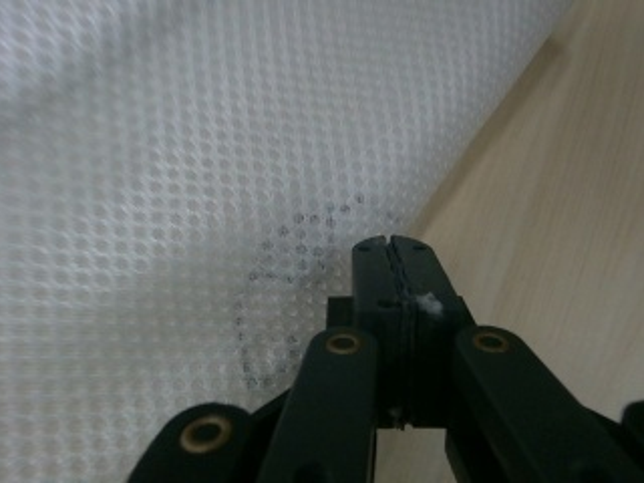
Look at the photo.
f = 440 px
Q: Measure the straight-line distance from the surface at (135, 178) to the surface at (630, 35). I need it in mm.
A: 196 mm
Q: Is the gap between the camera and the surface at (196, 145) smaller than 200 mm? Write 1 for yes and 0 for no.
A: 1
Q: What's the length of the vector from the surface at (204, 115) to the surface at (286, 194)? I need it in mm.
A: 26 mm
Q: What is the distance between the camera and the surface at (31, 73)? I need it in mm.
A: 91 mm
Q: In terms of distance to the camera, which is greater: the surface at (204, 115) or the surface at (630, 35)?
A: The surface at (630, 35)
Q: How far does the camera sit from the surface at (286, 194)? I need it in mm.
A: 108 mm
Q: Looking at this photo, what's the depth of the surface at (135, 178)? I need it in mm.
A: 94 mm
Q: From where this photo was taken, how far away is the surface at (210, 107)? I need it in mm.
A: 100 mm
